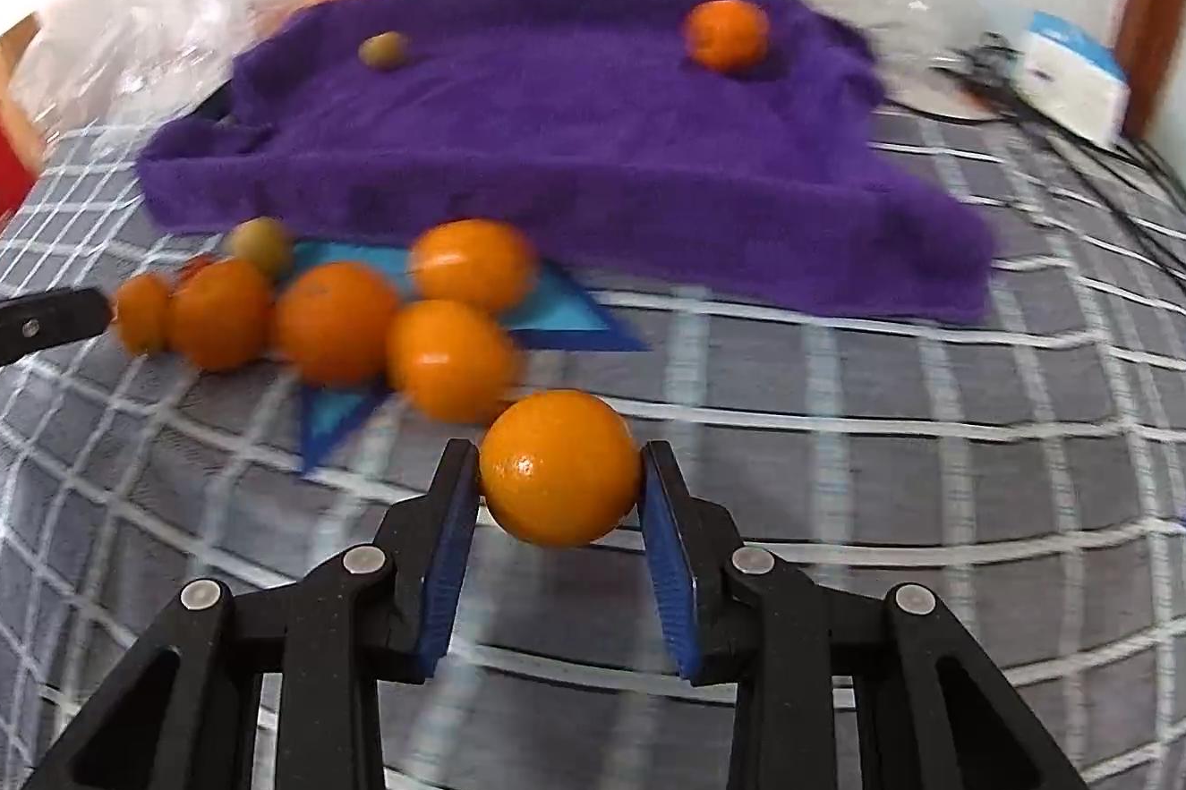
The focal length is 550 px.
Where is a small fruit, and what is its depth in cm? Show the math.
Pixel: (474, 262)
Edges: (412, 247), (536, 277)
Span in the image = sqrt((536 - 412)^2 + (277 - 247)^2) = 128 px
Real span ≈ 4.1 cm
Distance from the camera = focal length * real span / span in the image = 550 * 4.1 / 128 = 17.6 cm
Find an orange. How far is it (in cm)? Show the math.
Pixel: (558, 464)
Edges: (480, 468), (639, 468)
Span in the image = 639 - 480 = 159 px
Real span ≈ 3.2 cm
Distance from the camera = focal length * real span / span in the image = 550 * 3.2 / 159 = 11.1 cm
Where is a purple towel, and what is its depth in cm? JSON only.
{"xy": [554, 109], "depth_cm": 25.0}
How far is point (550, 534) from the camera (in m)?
0.101
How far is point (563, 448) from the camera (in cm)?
10.2
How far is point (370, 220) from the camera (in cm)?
19.4
